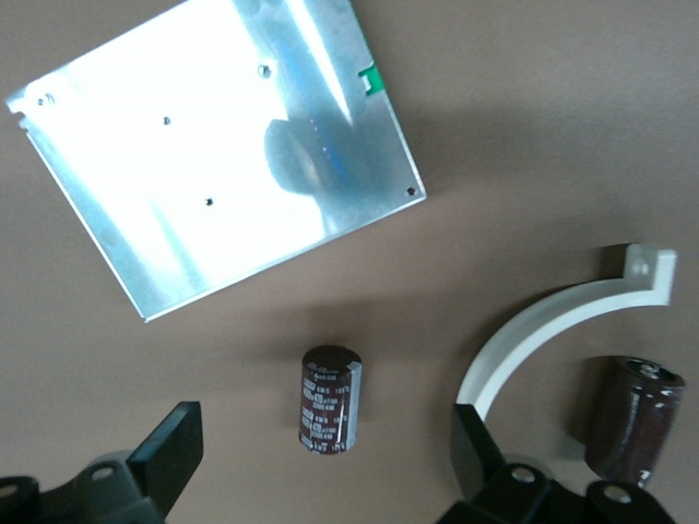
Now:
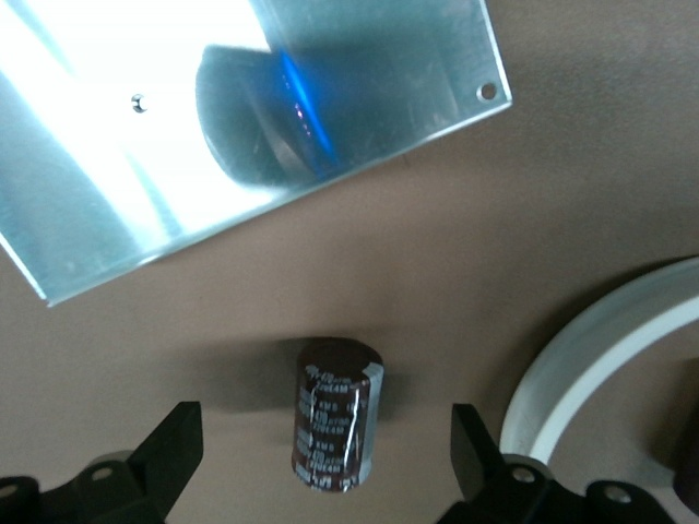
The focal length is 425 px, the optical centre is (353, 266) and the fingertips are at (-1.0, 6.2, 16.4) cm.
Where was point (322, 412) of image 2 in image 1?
[319, 394]
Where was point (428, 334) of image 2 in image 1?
[395, 341]
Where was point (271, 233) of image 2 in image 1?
[284, 272]
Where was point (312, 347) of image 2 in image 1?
[312, 352]
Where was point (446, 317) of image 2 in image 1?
[407, 328]
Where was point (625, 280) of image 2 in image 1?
[532, 301]
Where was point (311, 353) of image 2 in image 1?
[311, 356]
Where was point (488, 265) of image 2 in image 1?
[434, 293]
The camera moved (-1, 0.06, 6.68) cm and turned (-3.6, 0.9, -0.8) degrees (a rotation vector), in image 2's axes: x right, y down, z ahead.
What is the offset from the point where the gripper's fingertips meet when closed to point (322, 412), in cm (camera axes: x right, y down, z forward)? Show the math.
Match in image 1: (319, 394)
Lens distortion: small
With the camera's turn undone = (319, 394) rotated by (3.6, -0.9, 0.8) degrees = (311, 365)
Shift in y = 365 − 412 = -47 px
Pixels from centre = 365 − 266 = 99 px
Depth = (focal length × move down − pixels from centre × move ahead) / shift = (425 × 0.06 − 99 × 6.68) / (-47) = (25.5 − 661.32) / (-47) = -635.82 / (-47) = 13.5 cm
Right of the camera = (x − centre x) × depth / focal length = (322 − 353) × 13.5 / 425 = -1.0 cm
Down from the camera = (y − centre y) × depth / focal length = (412 − 266) × 13.5 / 425 = 4.6 cm
From the fingertips = (right, down, depth) − fingertips = (-1.0, 4.6, 13.5) − (-1.0, 6.2, 16.4) = (0.0, -1.6, -2.9) cm
Between the fingers? no
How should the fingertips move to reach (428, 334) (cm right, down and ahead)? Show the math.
Match in image 1: (395, 341)
Lens distortion: small
With the camera's turn undone = (395, 341) rotated by (3.6, -0.9, 0.8) degrees = (387, 314)
Shift in x = 387 − 428 = -41 px
Pixels from centre = 387 − 353 = 34 px
Depth = (focal length × move right − pixels from centre × move ahead) / shift = (425 × (-1) − 34 × 6.68) / (-41) = (-425 − 227.12) / (-41) = -652.12 / (-41) = 15.9 cm
Right of the camera = (x − centre x) × depth / focal length = (428 − 353) × 15.9 / 425 = 2.8 cm
Down from the camera = (y − centre y) × depth / focal length = (334 − 266) × 15.9 / 425 = 2.5 cm
From the fingertips = (right, down, depth) − fingertips = (2.8, 2.5, 15.9) − (-1.0, 6.2, 16.4) = (3.8, -3.7, -0.5) cm
Between the fingers? no
